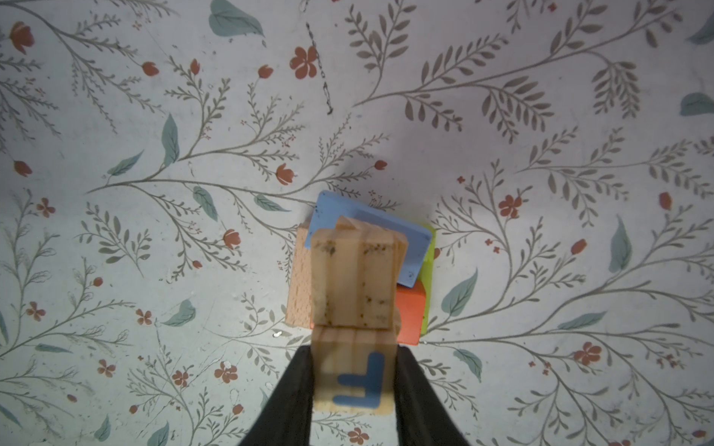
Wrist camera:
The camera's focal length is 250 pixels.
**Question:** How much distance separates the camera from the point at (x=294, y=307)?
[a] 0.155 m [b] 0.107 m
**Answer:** a

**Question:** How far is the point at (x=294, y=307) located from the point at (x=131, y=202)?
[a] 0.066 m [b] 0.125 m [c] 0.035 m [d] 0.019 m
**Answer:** b

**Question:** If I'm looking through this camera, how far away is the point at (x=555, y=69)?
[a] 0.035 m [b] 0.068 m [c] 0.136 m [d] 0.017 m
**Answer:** c

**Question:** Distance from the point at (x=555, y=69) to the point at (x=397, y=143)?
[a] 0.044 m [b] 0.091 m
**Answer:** b

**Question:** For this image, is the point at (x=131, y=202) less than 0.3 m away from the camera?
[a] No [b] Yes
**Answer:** b

